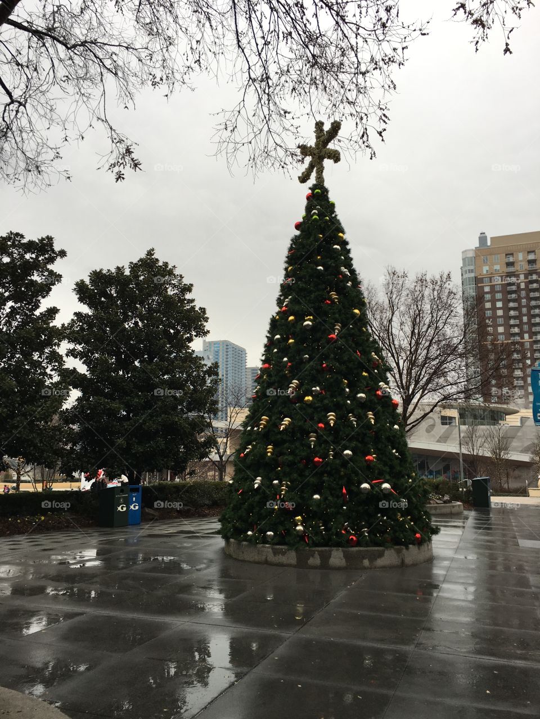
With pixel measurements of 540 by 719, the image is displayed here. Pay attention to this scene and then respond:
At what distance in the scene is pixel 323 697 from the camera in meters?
3.50

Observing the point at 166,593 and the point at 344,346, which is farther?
the point at 344,346

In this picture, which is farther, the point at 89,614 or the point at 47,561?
the point at 47,561

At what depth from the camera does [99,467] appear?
17.5 metres

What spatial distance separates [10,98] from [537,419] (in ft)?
46.5

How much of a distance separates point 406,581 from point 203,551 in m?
4.14

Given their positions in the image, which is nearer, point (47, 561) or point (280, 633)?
point (280, 633)

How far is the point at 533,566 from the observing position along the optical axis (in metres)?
8.57

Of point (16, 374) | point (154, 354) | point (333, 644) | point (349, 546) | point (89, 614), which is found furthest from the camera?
point (154, 354)

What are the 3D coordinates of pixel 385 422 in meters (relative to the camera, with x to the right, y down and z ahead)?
(1.90, 1.03, 8.56)

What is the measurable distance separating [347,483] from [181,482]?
14127 millimetres

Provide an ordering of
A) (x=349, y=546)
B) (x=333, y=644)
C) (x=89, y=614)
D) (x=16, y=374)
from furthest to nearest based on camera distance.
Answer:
(x=16, y=374)
(x=349, y=546)
(x=89, y=614)
(x=333, y=644)

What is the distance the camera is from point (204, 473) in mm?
50094

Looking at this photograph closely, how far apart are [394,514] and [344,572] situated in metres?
1.20

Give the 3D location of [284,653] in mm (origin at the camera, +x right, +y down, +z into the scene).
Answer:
(118, 2423, 4297)

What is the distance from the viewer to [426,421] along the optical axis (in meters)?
74.8

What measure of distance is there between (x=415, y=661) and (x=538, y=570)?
516cm

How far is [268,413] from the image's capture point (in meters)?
8.87

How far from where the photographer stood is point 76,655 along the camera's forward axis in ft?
13.9

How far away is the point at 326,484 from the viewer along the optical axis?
316 inches

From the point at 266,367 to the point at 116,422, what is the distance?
9859 millimetres

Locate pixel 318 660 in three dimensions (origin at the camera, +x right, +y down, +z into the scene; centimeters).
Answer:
(39, 240, 415)

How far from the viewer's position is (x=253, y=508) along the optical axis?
8477 mm
